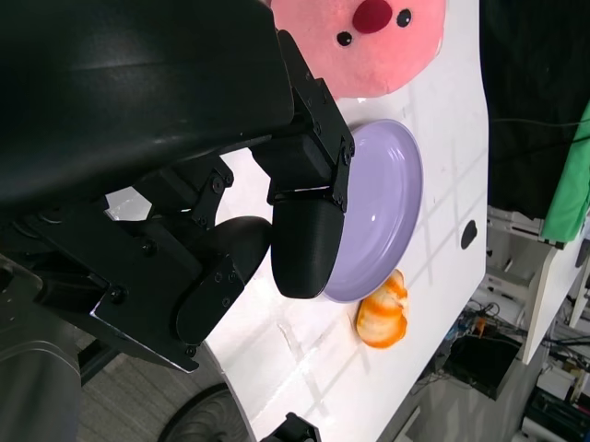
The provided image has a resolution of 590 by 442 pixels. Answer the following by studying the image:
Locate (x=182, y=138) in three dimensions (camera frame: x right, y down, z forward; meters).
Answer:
(-0.022, -0.016, 0.069)

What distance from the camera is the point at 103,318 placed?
0.074 metres

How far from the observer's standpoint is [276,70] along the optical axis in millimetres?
86

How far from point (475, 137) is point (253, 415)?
1.709ft

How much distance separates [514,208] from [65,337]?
3.450ft

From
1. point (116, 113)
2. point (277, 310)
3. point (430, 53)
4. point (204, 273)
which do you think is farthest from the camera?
point (277, 310)

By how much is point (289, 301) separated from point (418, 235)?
0.258 metres

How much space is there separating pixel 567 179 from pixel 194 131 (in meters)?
1.011

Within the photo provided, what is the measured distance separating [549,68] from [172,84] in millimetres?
892

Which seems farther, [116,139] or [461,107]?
[461,107]

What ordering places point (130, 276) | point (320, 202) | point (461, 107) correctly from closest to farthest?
point (130, 276), point (320, 202), point (461, 107)

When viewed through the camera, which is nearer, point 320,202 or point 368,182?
point 320,202

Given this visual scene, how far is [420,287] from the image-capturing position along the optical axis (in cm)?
60.4

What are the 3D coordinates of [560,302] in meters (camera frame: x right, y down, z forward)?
(1.017, 0.318, 1.410)

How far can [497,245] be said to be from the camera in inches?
116.80

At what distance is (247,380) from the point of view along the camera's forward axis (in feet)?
1.201

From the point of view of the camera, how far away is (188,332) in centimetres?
9.2

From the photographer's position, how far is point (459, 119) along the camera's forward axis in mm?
536

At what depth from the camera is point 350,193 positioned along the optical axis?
1.292ft

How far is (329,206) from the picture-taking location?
0.424 ft

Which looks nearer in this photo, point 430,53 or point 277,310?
point 430,53

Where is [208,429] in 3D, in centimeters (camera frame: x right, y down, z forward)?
(-33.1, 75.8, 131.5)

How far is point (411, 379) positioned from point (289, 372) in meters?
0.392
